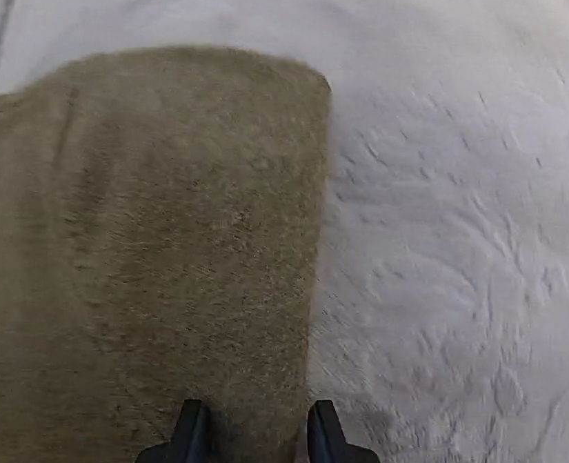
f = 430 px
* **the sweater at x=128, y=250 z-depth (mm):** 125
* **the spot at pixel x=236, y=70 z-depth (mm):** 138
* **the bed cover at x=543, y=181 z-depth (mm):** 125
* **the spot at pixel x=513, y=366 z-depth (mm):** 115
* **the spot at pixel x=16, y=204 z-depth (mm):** 139
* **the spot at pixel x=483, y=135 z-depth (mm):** 135
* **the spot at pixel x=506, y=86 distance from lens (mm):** 135
